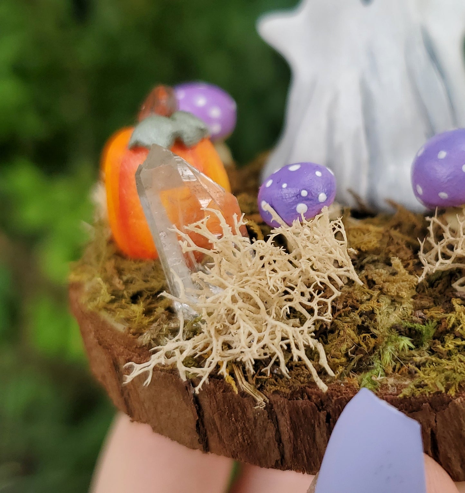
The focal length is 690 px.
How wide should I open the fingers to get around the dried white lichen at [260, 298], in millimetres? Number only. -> 33
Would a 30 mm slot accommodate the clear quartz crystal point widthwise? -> Yes.
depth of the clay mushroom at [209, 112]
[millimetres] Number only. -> 126
